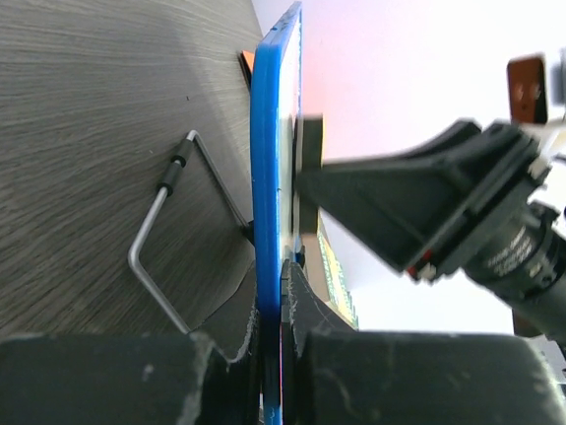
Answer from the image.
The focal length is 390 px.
Operator: depth of the spot at (99,45)
1: 21.6 cm 2: 44.4 cm
Robot: 1: 21.6 cm
Operator: I'd like to know which is nearer the camera: the spot at (373,235) or the spot at (477,91).
1: the spot at (373,235) 2: the spot at (477,91)
Robot: 1: the spot at (373,235)
Operator: Tell me how far into the scene the spot at (356,418) sits, measured from the camera.
1: 12.1 cm 2: 7.6 cm 3: 4.8 cm 4: 3.0 cm
Robot: 4: 3.0 cm
Operator: Give me the depth of the spot at (214,124).
1: 20.7 cm 2: 36.0 cm
Robot: 2: 36.0 cm
Operator: Distance of the spot at (314,33) from the lens?
1: 78.9 cm 2: 192.2 cm 3: 123.1 cm
Robot: 1: 78.9 cm
